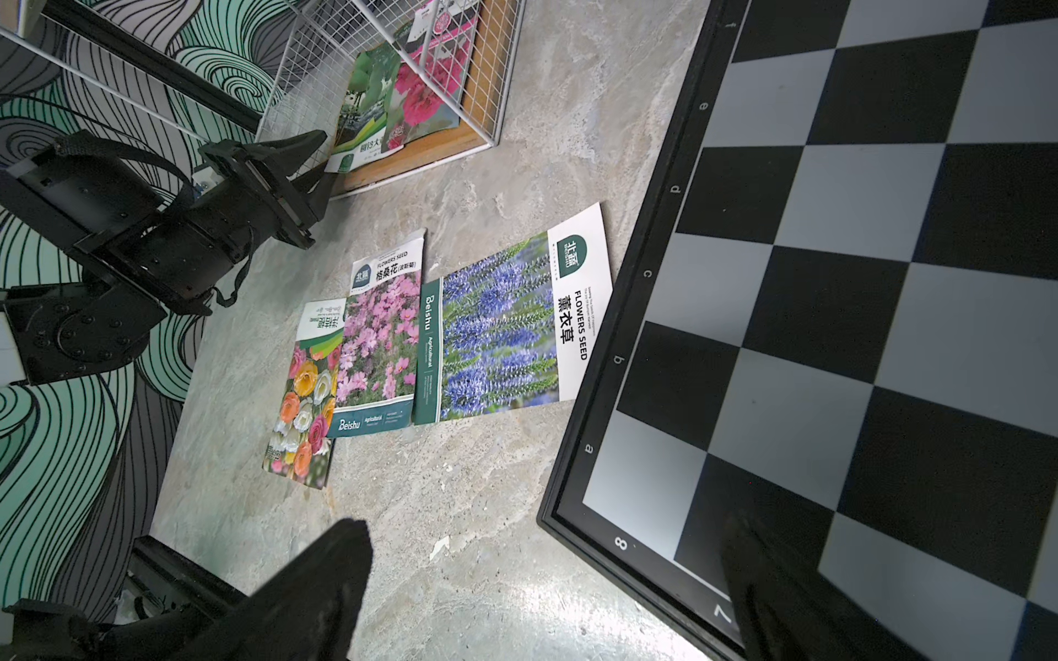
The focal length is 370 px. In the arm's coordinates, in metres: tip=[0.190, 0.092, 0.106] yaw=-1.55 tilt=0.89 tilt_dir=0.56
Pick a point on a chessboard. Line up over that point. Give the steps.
Chessboard: at (821, 382)
Where the gripper would land: (629, 500)
Offset right in the picture ≈ 0.069 m
Offset up in the picture ≈ 0.042 m
Picture right, in the arm's axes = (cos(yaw), sin(yaw)) = (cos(-1.55), sin(-1.55)) = (0.021, -1.000)
Picture up, in the arm's axes = (-sin(yaw), cos(yaw)) = (1.000, 0.021)
Move = offset right × picture right + offset up × picture up = 0.069 × (0.021, -1.000) + 0.042 × (1.000, 0.021) = (0.043, -0.068) m
Target = tip + move = (0.190, 0.092) + (0.043, -0.068) = (0.233, 0.024) m
Distance to move = √(0.043² + (-0.068)²) = 0.080 m
Lined up before the move (within 0.02 m)? 0.080 ≥ 0.02, so no
